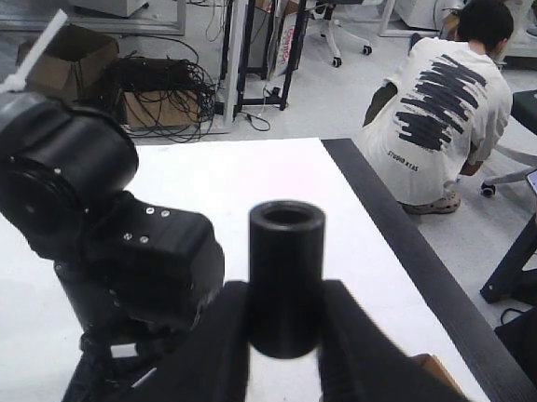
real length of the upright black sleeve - 3.7 cm
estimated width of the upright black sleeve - 1.7 cm
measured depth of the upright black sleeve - 10.0 cm
